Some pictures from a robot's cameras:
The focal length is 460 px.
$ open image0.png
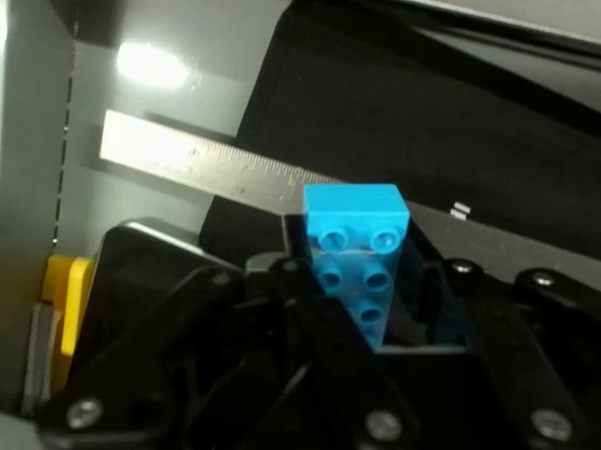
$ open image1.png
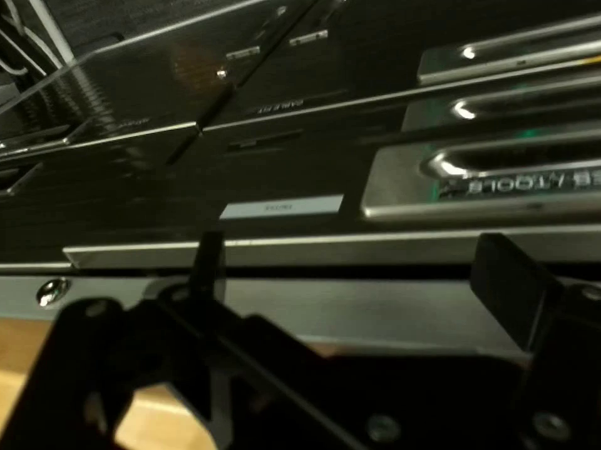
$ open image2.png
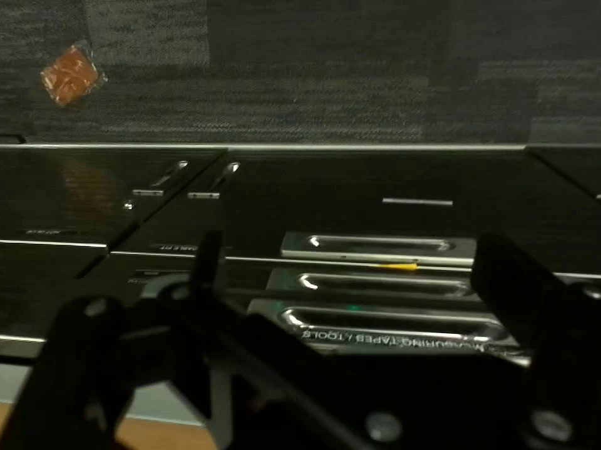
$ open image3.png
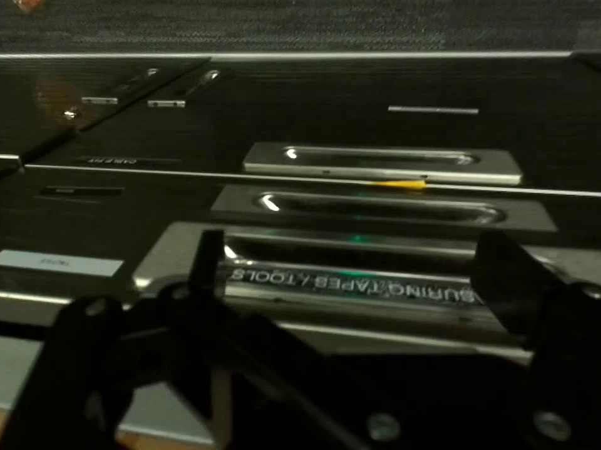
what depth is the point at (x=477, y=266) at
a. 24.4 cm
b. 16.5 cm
b
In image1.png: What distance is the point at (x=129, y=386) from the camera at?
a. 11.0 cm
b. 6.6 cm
a
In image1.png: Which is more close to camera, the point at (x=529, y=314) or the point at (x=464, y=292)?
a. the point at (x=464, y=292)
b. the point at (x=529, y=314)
b
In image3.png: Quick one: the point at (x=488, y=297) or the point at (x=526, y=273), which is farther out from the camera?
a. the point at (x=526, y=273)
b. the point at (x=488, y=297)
b
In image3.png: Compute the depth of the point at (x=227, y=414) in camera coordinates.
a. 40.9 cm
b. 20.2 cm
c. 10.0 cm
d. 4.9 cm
c
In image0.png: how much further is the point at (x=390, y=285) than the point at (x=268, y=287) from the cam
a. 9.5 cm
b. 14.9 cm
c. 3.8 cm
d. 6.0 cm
c
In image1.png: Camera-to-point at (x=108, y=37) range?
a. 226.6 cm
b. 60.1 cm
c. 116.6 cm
c
